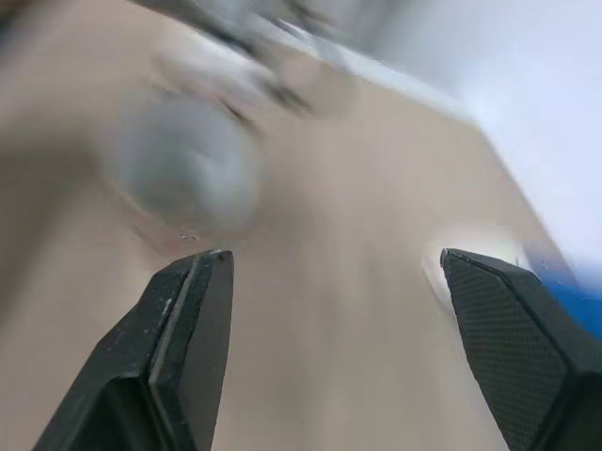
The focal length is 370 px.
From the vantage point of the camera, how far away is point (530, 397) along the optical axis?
0.07m

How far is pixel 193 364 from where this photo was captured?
6.2 cm

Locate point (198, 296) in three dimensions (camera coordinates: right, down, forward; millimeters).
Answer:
(-20, 14, 70)

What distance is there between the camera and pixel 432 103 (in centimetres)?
80.9

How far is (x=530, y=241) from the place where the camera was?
60.3 centimetres

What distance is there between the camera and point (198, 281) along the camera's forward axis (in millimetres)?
74

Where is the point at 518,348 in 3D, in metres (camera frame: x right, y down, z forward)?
(0.041, 0.023, 0.069)

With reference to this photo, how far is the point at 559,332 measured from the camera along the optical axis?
0.203 feet

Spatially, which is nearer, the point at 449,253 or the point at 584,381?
the point at 584,381

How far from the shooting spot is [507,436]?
7.2 cm

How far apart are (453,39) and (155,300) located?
1021 millimetres

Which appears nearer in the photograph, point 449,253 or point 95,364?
point 95,364

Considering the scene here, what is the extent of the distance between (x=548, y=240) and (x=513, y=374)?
2.066 feet

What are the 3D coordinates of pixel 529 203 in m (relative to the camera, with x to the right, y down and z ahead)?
(0.395, -0.039, 0.640)

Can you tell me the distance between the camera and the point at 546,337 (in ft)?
0.20

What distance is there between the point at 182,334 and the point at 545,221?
686mm

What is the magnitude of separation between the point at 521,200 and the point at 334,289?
48.8cm

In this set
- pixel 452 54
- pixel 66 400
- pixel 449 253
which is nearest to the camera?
pixel 66 400

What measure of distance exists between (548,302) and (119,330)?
77 mm

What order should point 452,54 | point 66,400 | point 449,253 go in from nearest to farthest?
1. point 66,400
2. point 449,253
3. point 452,54

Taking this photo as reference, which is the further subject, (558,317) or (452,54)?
(452,54)

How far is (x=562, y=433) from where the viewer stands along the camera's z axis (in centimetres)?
6.0
